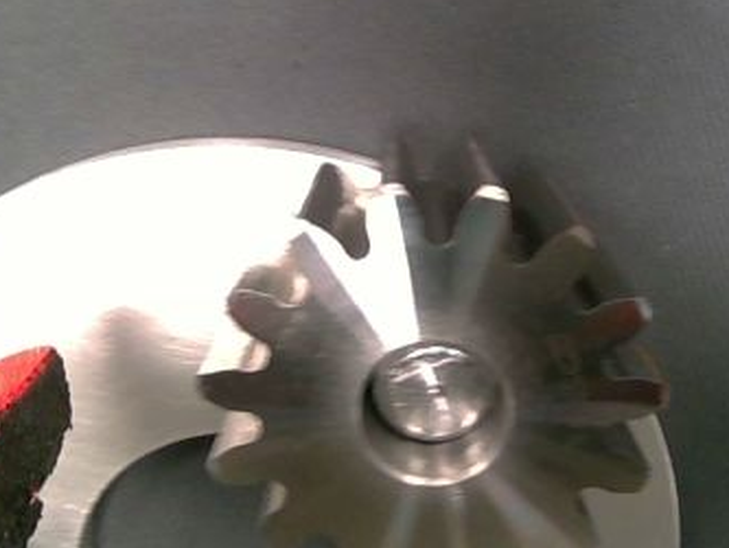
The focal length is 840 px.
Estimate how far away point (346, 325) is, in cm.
8.5
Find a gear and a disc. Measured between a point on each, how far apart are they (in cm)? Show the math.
Gear: at (430, 384), depth: about 8.9 cm
Disc: at (110, 261), depth: about 11.6 cm
Gap in the image plane: about 4.4 cm
Depth gap = 11.6 - 8.9 = 2.7 cm
Straight-line distance = sqrt(gap in the image plane^2 + depth gap^2) = sqrt(4.4^2 + 2.7^2) = 5.2 cm
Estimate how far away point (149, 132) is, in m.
0.119
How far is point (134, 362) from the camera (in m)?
0.119
